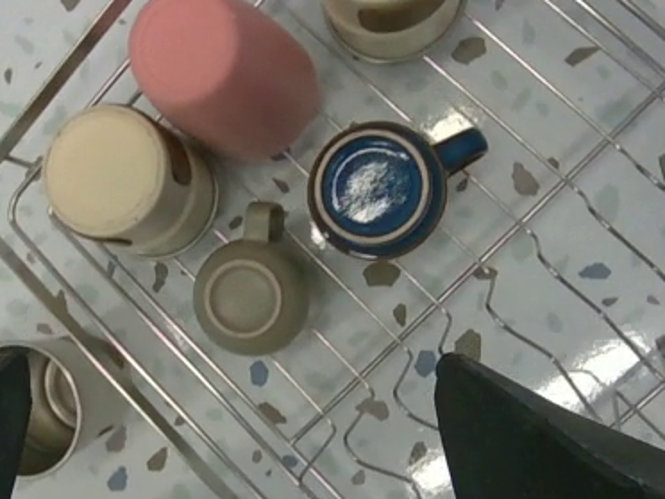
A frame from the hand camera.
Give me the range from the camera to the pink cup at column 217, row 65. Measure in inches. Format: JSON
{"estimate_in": 11.7}

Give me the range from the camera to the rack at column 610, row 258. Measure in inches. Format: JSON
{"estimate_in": 15.0}

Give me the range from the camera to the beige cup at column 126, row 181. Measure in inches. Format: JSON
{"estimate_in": 13.1}

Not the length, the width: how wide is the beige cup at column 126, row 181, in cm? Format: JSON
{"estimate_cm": 6.0}

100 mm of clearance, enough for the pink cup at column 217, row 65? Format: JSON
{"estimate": true}

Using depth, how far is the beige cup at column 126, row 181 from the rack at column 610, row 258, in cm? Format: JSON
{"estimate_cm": 26.3}

